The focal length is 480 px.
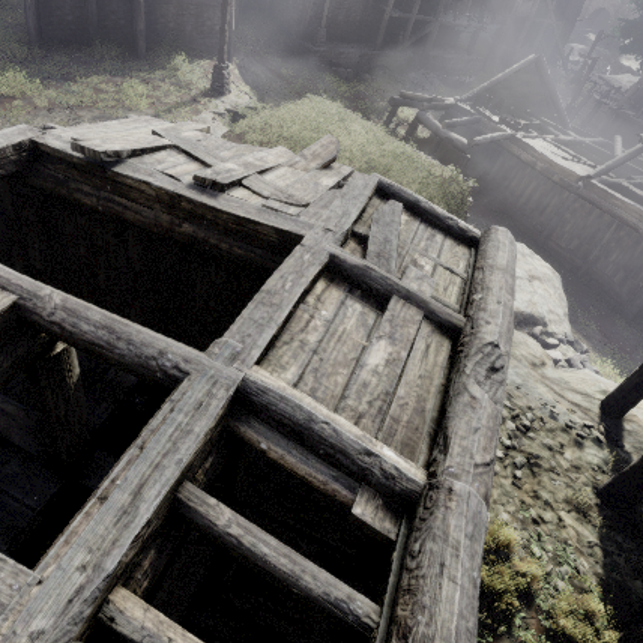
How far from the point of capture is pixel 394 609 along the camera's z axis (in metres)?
3.42

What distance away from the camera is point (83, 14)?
70.5 ft

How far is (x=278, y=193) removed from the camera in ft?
21.2

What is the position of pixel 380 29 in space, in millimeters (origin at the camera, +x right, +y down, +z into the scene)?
(4157, -20751, 32832)

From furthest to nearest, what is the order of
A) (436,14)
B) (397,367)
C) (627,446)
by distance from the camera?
(436,14), (627,446), (397,367)

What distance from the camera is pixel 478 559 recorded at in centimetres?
363

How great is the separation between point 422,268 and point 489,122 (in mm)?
22970

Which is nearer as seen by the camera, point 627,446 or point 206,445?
point 206,445

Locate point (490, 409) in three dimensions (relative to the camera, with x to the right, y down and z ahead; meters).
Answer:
(1.52, 0.78, 4.59)

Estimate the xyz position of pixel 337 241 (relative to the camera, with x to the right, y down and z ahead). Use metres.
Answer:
(0.18, -1.00, 5.82)

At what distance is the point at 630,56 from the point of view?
73.8 metres

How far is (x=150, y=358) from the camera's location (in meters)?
4.00

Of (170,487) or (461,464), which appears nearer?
(170,487)

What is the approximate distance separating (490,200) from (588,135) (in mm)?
9929

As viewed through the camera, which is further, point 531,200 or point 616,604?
point 531,200

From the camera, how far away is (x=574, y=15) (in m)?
46.3

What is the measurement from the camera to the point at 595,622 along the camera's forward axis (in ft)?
23.2

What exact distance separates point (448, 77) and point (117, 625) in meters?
41.2

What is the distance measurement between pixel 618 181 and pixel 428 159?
993 cm

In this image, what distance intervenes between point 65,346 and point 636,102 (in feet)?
144

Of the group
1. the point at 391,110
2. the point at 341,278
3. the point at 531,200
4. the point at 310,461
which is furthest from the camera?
the point at 391,110

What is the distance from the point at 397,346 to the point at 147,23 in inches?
1008

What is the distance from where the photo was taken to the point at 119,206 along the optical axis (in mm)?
6364
